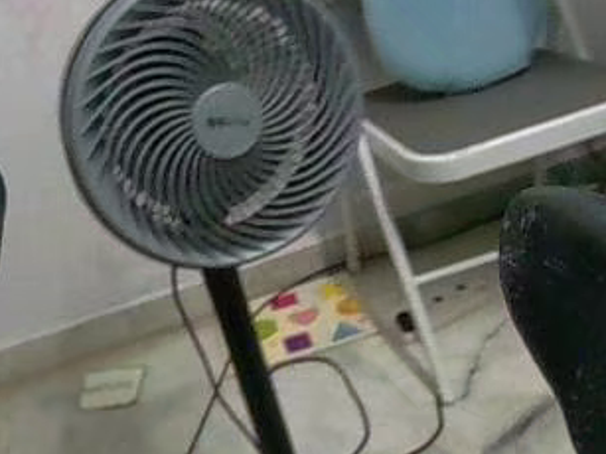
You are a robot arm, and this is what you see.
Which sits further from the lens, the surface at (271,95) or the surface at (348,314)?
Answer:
I'd go with the surface at (348,314).
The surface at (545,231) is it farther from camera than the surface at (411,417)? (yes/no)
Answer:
No
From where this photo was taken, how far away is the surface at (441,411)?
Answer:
1.226 meters, roughly.
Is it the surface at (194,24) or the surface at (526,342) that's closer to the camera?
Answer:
Closer: the surface at (526,342)
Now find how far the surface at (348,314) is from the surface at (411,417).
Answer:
Close to 0.262 meters.
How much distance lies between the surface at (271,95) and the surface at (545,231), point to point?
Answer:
Just about 0.590 meters.
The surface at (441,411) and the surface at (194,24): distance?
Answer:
Looks like 0.782 meters.
